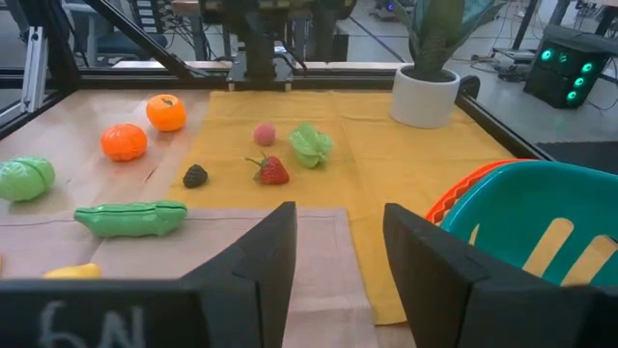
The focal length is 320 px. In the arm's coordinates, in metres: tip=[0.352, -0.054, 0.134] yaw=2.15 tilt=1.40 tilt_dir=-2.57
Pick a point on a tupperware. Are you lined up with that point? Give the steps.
Tupperware: pixel (522, 241)
Where the gripper would land if lowered straight down: below the picture
Error right in the picture ~ 0.175 m
Error up in the picture ~ 0.114 m
Picture right, in the arm's axes = (cos(yaw), sin(yaw)) = (cos(2.15), sin(2.15)) = (-0.547, 0.837)
Picture up, in the arm's axes = (-sin(yaw), cos(yaw)) = (-0.837, -0.547)
Move = error right * picture right + error up * picture up = 0.175 * (-0.547, 0.837) + 0.114 * (-0.837, -0.547) = (-0.191, 0.084) m
New position = tip + move = (0.352, -0.054) + (-0.191, 0.084) = (0.161, 0.030) m
Distance to move = sqrt((-0.191)**2 + 0.084**2) = 0.209 m
Lined up (within 0.02 m)? 0.209 >= 0.02, so no
